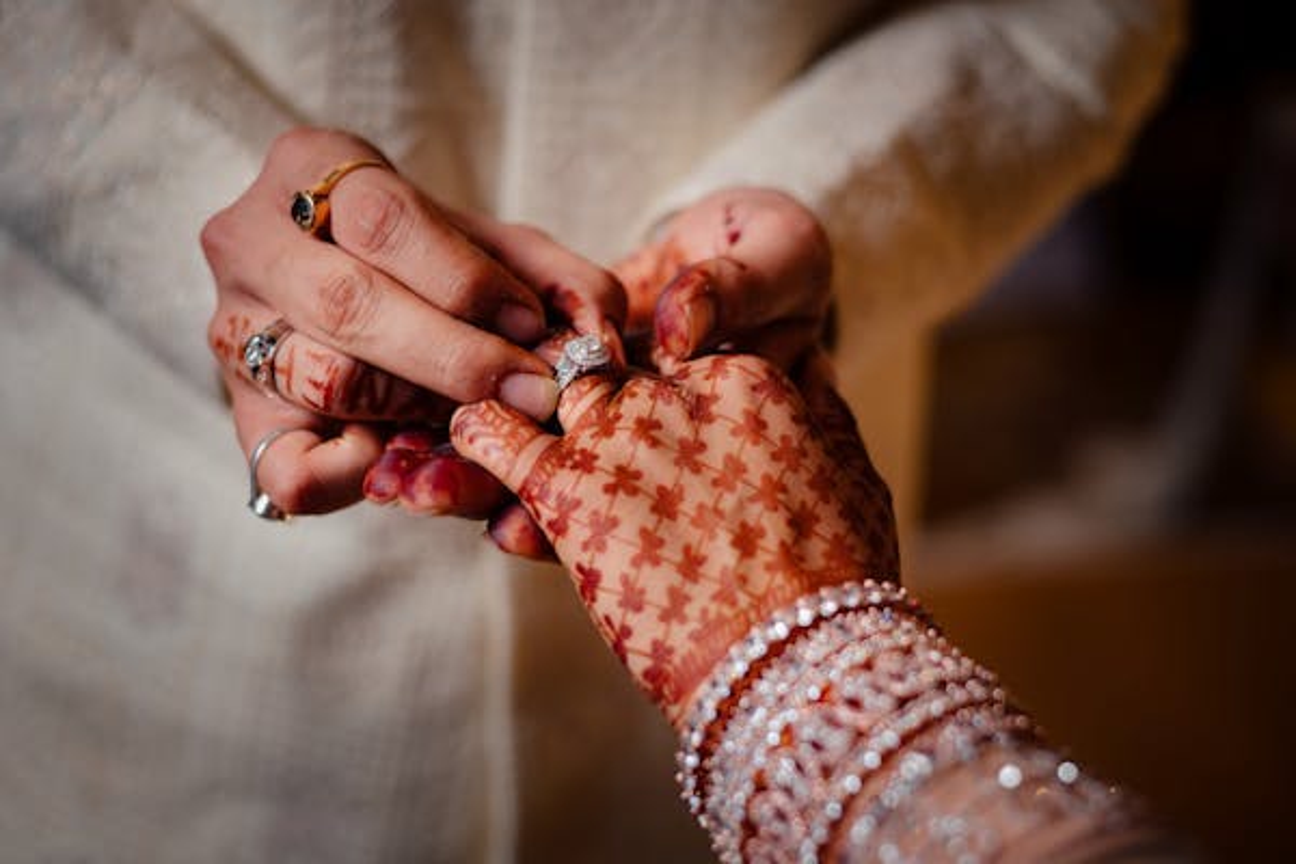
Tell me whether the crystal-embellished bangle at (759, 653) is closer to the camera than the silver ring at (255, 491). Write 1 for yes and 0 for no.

1

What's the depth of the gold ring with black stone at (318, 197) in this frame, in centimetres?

40.7 centimetres.

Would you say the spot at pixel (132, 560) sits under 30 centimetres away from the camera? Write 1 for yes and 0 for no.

0

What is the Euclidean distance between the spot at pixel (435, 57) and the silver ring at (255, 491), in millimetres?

132 millimetres.

